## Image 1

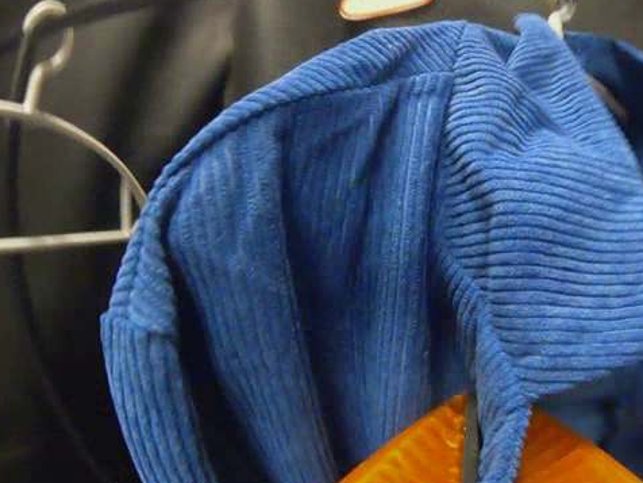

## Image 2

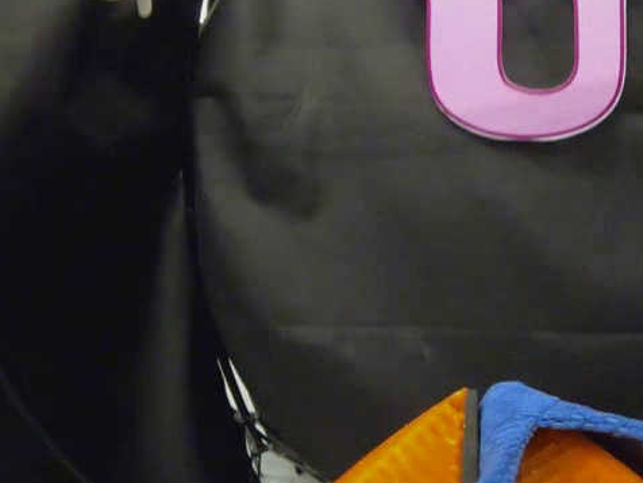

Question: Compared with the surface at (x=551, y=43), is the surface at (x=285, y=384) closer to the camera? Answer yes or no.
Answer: No.

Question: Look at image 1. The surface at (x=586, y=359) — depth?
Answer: ~8.4 cm.

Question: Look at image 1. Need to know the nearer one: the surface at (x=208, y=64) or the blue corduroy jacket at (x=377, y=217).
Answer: The blue corduroy jacket at (x=377, y=217).

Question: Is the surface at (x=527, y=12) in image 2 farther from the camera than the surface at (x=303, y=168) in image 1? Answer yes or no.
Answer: Yes.

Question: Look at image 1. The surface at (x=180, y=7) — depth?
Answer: ~60.2 cm.

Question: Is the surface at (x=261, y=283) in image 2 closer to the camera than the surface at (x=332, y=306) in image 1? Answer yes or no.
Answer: No.

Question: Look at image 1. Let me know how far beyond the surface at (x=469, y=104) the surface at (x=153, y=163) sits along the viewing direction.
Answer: ~50.6 cm.

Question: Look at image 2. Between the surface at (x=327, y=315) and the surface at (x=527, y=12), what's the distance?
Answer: ~53.5 cm.

